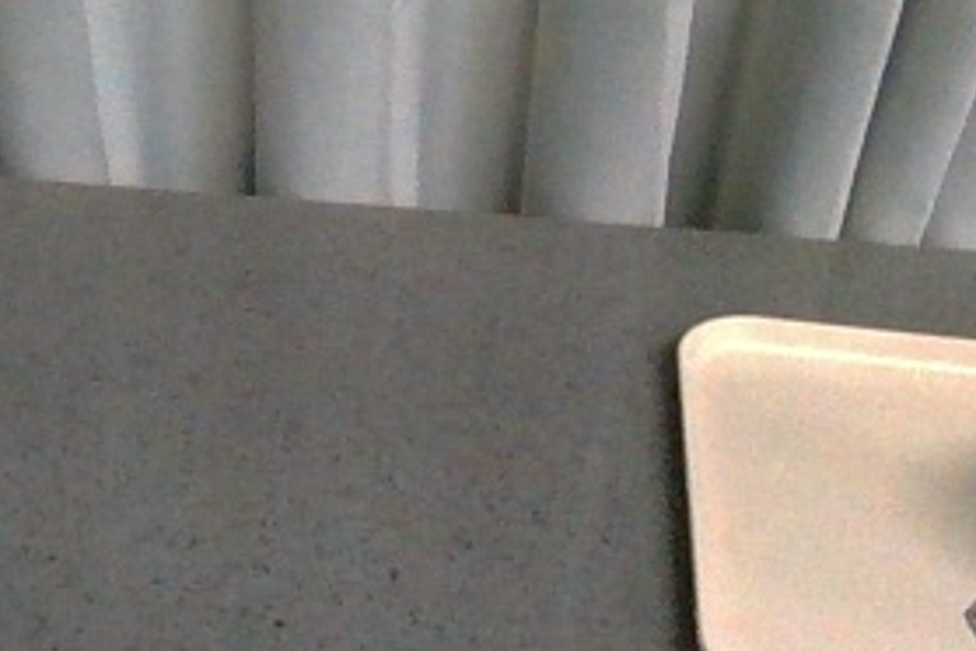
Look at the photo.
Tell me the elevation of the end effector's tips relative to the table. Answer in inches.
9.0
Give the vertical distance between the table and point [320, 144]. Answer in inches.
1.3
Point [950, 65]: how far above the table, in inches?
3.9
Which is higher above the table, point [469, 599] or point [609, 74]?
point [609, 74]
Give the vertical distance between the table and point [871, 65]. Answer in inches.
3.7
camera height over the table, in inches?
11.7
